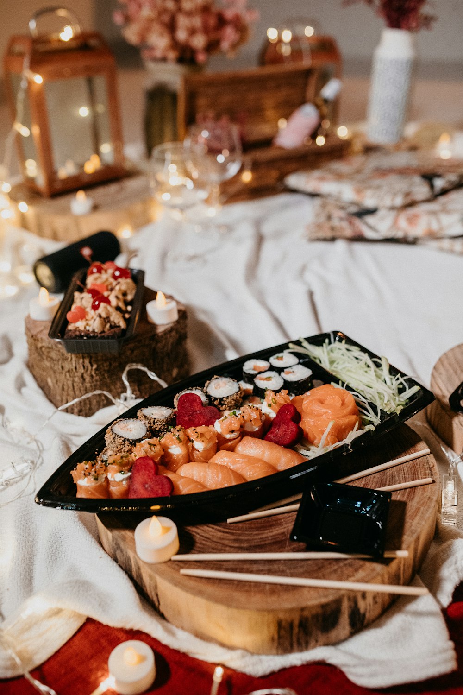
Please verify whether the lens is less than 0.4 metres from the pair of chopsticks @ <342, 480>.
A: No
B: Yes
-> A
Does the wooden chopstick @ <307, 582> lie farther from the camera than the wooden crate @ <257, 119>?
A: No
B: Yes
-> A
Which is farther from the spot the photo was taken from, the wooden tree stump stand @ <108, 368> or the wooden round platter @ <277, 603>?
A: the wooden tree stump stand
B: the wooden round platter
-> A
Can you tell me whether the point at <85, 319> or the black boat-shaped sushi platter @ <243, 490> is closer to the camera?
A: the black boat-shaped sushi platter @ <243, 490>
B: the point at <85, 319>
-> A
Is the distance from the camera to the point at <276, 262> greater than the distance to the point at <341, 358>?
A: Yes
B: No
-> A
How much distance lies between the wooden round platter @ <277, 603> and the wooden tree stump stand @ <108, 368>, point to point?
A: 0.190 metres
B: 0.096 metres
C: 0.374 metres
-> C
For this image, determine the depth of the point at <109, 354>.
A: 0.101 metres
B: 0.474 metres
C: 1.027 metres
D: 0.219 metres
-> C
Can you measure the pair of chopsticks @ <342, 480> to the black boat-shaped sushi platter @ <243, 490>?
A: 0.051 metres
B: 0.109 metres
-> B
